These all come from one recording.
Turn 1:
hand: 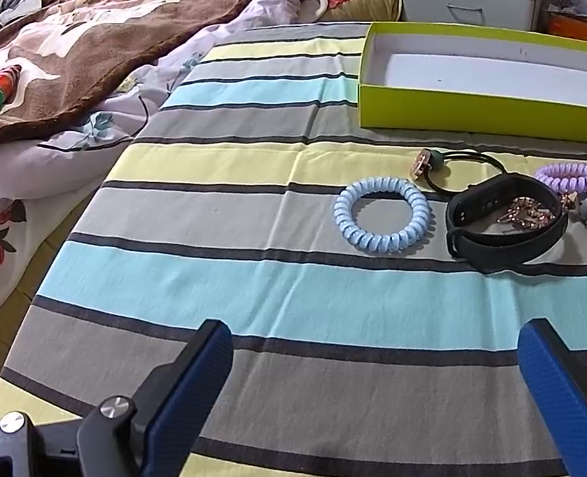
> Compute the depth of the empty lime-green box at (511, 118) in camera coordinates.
24.3 cm
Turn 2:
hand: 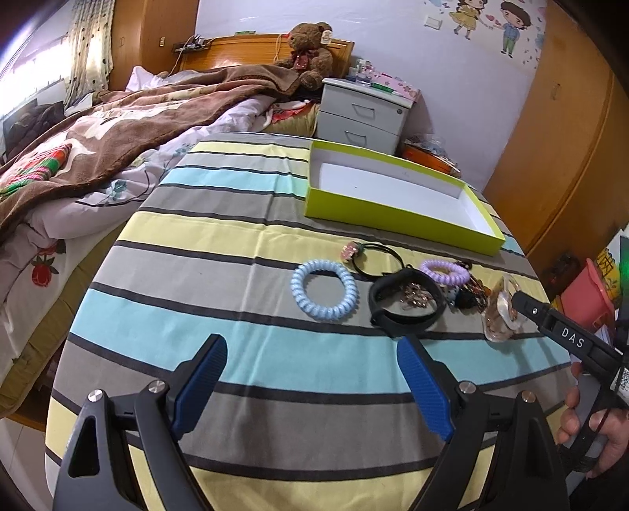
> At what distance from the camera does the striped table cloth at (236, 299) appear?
16.9 cm
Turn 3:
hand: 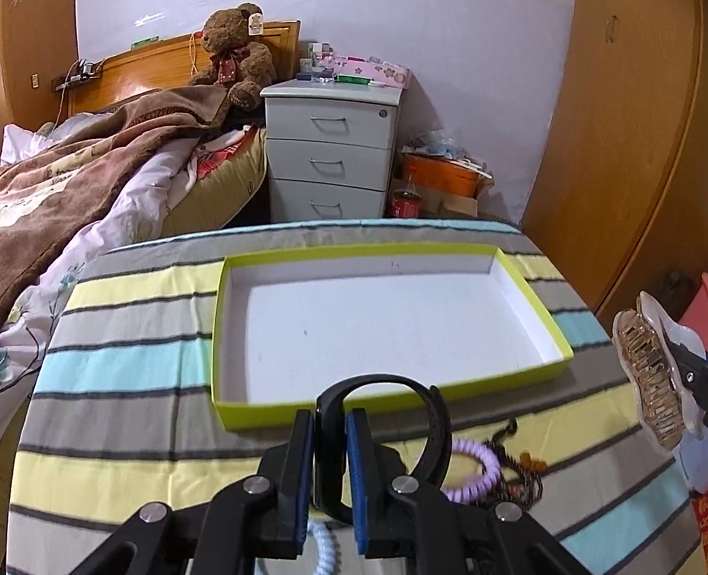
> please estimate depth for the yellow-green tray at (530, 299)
29.2 cm
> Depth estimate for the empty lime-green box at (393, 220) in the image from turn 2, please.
24.1 cm
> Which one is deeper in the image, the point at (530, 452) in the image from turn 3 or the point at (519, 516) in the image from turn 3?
the point at (530, 452) in the image from turn 3
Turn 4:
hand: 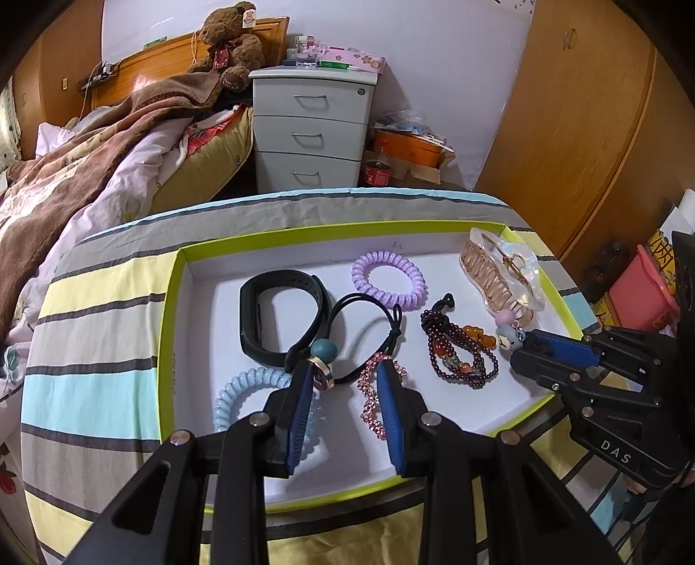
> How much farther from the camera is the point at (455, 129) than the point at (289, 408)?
94.1 cm
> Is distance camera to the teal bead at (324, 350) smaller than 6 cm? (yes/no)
no
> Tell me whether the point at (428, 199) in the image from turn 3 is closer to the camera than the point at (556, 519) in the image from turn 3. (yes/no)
no
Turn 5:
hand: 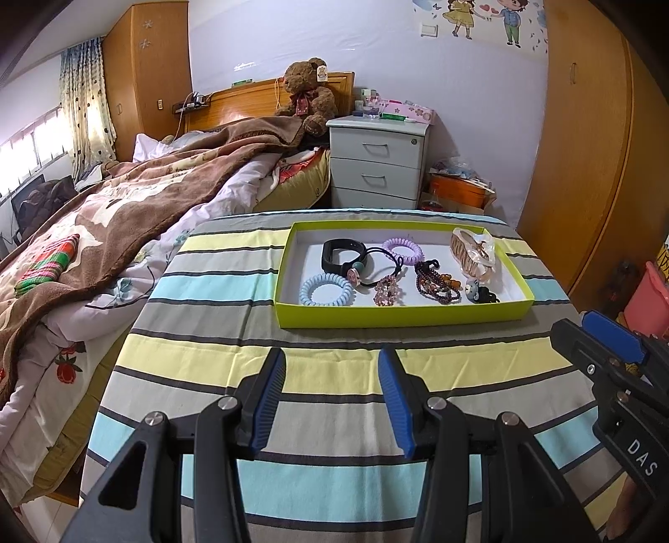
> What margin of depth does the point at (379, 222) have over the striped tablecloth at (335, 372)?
11.9 cm
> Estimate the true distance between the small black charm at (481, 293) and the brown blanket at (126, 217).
82.8 cm
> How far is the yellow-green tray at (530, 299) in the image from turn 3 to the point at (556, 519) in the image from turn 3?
19.7 cm
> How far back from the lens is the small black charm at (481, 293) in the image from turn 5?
24.4 cm
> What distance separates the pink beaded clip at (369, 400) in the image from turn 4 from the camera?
13.5 cm
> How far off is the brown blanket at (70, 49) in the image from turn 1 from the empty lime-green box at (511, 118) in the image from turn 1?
85.0 cm
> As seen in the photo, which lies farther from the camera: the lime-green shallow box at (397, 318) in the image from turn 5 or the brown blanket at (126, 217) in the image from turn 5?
the brown blanket
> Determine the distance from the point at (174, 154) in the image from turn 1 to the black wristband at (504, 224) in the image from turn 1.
23.1 cm
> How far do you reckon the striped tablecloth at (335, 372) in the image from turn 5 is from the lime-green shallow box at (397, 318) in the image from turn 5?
7.4 cm
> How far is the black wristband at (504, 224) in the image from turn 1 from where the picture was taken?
20.1 cm
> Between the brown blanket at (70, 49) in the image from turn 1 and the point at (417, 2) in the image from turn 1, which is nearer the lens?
the brown blanket at (70, 49) in the image from turn 1
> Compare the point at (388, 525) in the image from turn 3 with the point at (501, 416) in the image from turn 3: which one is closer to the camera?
the point at (388, 525) in the image from turn 3
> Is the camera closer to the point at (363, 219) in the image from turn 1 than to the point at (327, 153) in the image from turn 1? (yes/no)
yes
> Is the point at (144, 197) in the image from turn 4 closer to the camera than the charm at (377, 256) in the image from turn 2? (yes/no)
no
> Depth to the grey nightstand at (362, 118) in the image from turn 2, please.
88.7 cm
